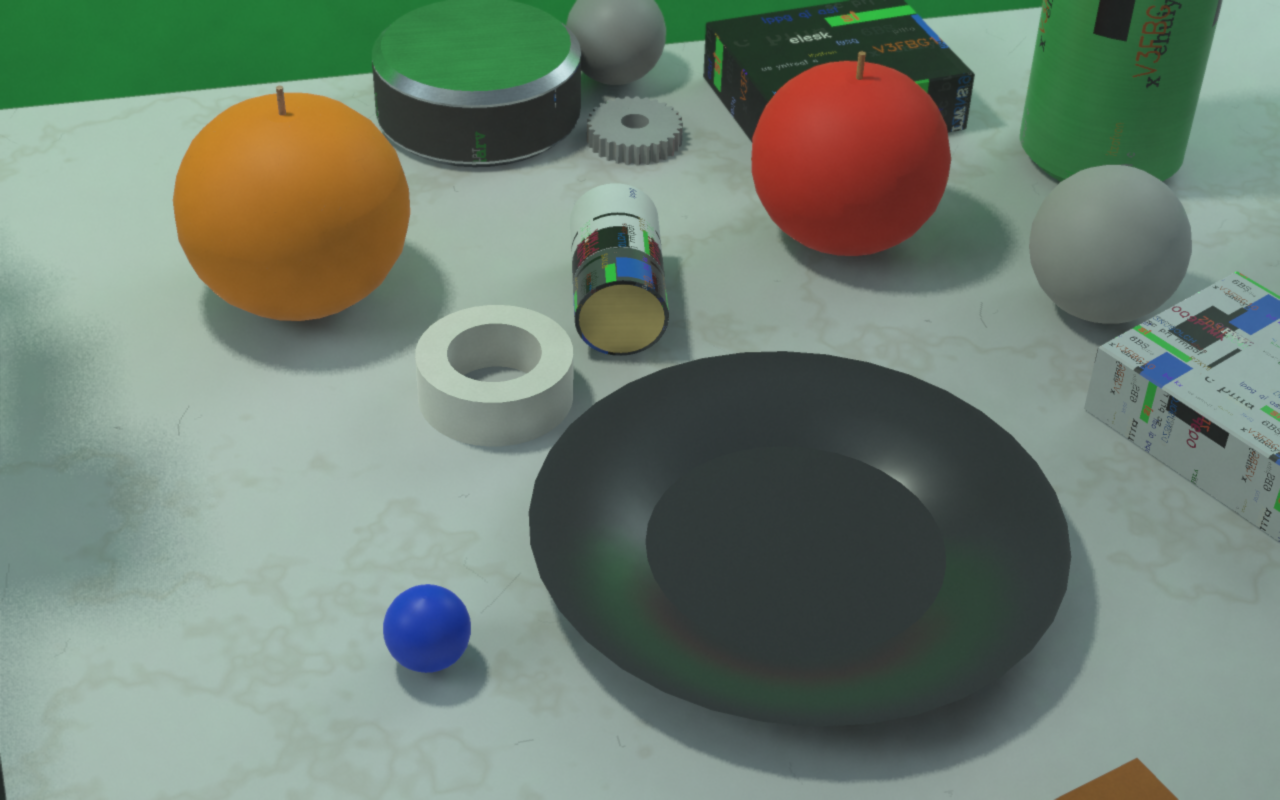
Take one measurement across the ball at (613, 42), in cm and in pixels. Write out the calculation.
Physical span ≈ 3.6 cm
Edge pixels: (579, 42), (664, 42)
Apparent span = 664 − 579 = 85 px
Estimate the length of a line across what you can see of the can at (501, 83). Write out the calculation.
Physical span ≈ 8.3 cm
Edge pixels: (373, 83), (580, 83)
Apparent span = 580 − 373 = 207 px
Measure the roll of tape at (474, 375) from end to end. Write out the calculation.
Physical span ≈ 5.2 cm
Edge pixels: (416, 375), (572, 375)
Apparent span = 572 − 416 = 156 px
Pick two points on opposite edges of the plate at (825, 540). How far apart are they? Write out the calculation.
Physical span ≈ 16.4 cm
Edge pixels: (529, 514), (1069, 563)
Apparent span = √((1069 − 529)² + (563 − 514)²) = 542 px
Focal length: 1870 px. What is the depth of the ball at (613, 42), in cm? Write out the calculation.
Distance = focal length × physical span / apparent span = 1870 × 3.6 / 85 = 79.2 cm
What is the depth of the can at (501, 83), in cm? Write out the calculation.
Distance = focal length × physical span / apparent span = 1870 × 8.3 / 207 = 75.0 cm
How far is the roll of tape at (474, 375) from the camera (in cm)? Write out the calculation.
Distance = focal length × physical span / apparent span = 1870 × 5.2 / 156 = 62.3 cm
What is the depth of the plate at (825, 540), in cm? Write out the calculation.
Distance = focal length × physical span / apparent span = 1870 × 16.4 / 542 = 56.6 cm
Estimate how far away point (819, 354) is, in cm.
64.0
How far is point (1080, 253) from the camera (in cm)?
64.9
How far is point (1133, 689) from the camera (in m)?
0.547
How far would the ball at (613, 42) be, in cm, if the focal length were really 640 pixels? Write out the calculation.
Distance = focal length × physical span / apparent span = 640 × 3.6 / 85 = 27.1 cm
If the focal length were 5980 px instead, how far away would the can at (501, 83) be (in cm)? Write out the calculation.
Distance = focal length × physical span / apparent span = 5980 × 8.3 / 207 = 239.8 cm
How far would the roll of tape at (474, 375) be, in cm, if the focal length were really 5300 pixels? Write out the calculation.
Distance = focal length × physical span / apparent span = 5300 × 5.2 / 156 = 176.7 cm
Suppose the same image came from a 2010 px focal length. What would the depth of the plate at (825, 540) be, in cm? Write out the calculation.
Distance = focal length × physical span / apparent span = 2010 × 16.4 / 542 = 60.8 cm
